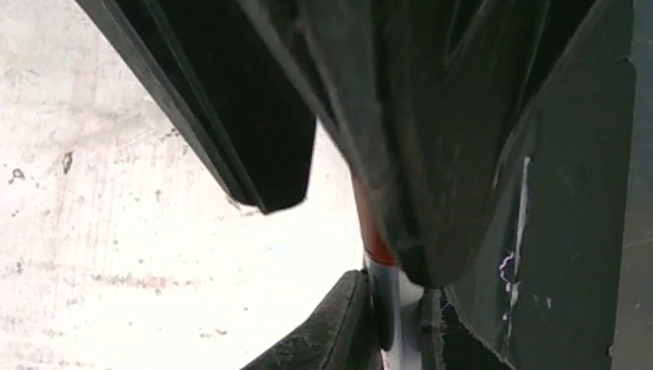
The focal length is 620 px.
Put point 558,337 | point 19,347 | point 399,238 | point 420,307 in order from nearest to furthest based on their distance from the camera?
point 399,238 → point 420,307 → point 19,347 → point 558,337

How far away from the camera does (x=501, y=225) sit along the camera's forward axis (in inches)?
14.09

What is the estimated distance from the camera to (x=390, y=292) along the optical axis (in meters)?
0.119

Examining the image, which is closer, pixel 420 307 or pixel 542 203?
pixel 420 307

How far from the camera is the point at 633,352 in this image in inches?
14.29

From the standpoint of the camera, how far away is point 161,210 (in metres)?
0.341

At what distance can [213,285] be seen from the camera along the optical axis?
341 mm

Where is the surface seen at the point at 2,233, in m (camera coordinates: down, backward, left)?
(0.025, -0.333, 0.158)

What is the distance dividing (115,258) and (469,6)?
0.303 m

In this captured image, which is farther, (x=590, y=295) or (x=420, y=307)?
(x=590, y=295)

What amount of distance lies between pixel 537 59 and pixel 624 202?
0.327 meters

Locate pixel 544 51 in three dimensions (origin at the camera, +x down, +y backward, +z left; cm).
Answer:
(-1.8, -8.1, -2.9)

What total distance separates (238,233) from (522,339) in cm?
17.6

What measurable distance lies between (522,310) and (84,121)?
0.261 metres

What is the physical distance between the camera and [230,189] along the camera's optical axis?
10.4cm

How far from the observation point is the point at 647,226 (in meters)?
0.369

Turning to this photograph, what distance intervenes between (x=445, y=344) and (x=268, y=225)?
255 millimetres

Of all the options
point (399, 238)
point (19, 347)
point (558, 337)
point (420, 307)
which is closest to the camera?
point (399, 238)

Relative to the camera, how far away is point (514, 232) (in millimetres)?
359

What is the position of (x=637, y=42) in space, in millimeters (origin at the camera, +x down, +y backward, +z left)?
(-91, -375, -198)

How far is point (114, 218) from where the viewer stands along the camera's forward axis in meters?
0.338

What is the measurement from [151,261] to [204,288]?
0.100 feet
